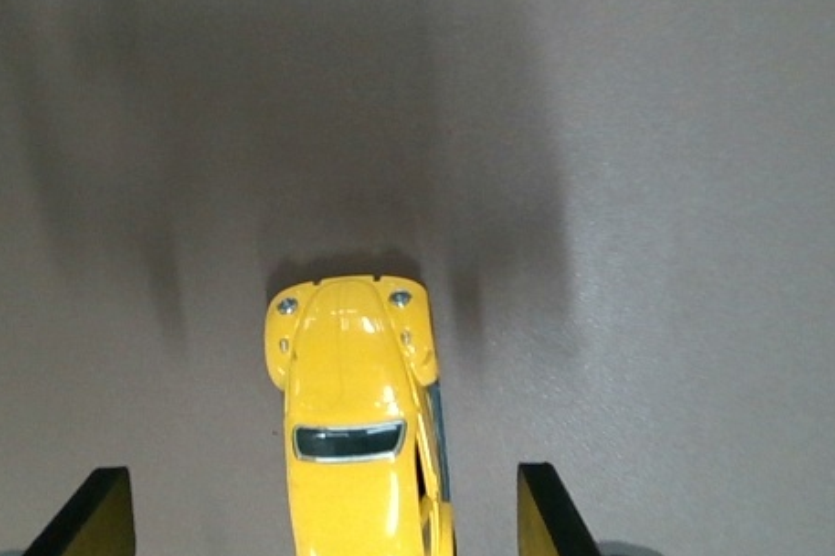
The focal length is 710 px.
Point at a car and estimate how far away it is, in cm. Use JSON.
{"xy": [359, 445], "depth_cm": 16.1}
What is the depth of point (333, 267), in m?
0.201
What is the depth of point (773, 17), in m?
0.180
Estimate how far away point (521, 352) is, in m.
0.200
